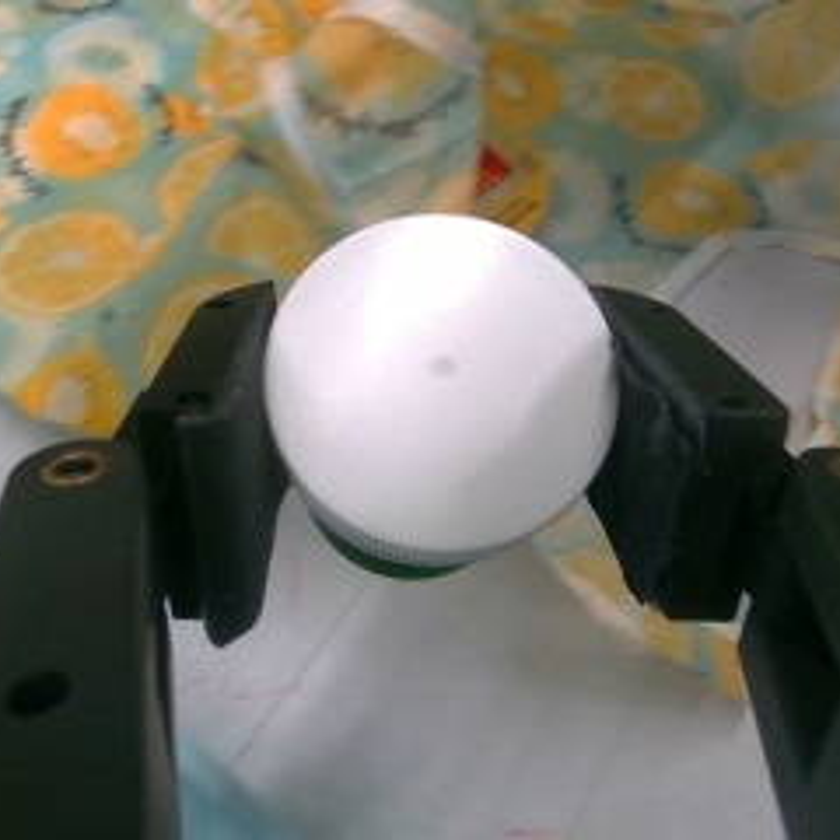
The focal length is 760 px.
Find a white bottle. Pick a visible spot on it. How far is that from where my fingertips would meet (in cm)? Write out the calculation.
Where the fingertips would meet: at (411, 387), depth ≈ 10.8 cm
White bottle: at (435, 414), depth ≈ 8.0 cm
Ahead = object depth - fingertip depth = 8.0 - 10.8 = -2.8 cm
Right of the fingertips ≈ 0.1 cm
Down from the fingertips ≈ 0.4 cm
Straight-line distance = sqrt(ahead^2 + right^2 + down^2) = sqrt((-2.8)^2 + 0.1^2 + 0.4^2) = 2.8 cm
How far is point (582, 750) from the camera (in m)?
0.234
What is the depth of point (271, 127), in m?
0.185
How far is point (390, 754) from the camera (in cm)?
22.6
